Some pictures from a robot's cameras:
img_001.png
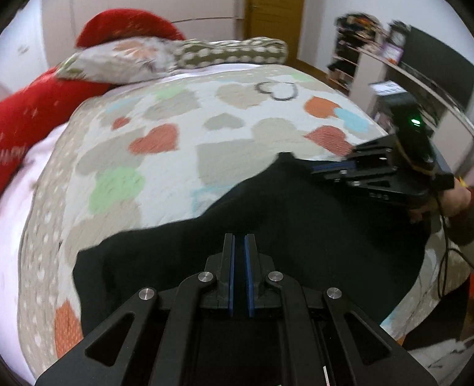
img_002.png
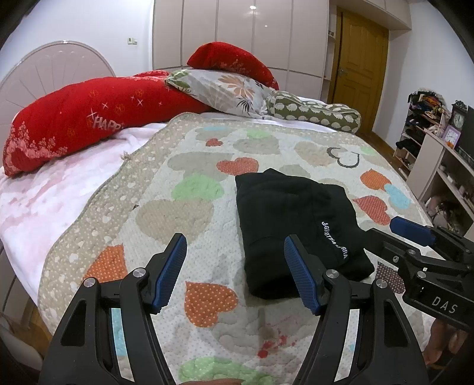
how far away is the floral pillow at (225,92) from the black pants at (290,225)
approximately 59.6 cm

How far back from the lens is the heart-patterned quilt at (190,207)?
approximately 28.8 cm

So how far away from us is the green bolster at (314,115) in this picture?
approximately 64.5 cm

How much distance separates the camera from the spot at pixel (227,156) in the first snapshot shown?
approximately 26.1 cm

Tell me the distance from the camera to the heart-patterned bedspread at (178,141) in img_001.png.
approximately 28.5 cm

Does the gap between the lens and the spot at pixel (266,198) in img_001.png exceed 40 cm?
no

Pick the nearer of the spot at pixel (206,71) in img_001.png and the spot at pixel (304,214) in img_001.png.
the spot at pixel (304,214) in img_001.png

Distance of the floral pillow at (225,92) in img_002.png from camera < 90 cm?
yes

